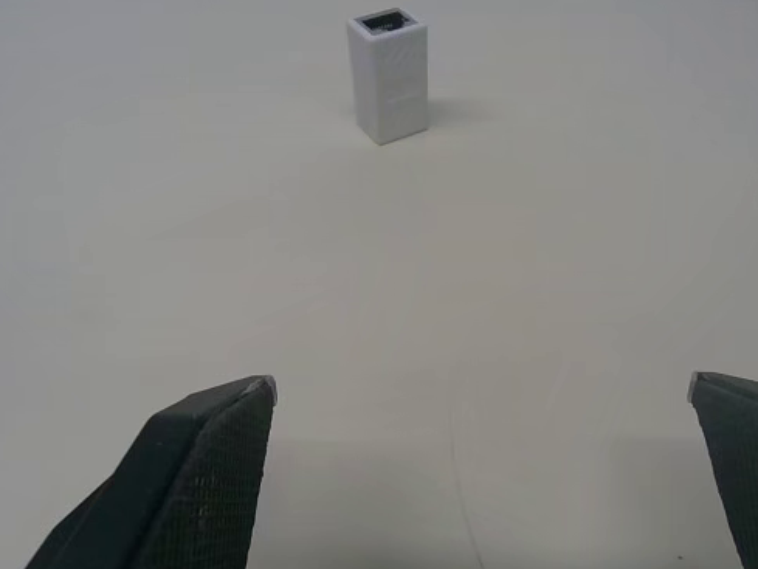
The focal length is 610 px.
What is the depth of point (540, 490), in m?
0.124
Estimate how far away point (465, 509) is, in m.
0.121
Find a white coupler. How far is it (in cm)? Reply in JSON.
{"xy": [389, 73], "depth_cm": 18.8}
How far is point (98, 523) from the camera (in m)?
0.060
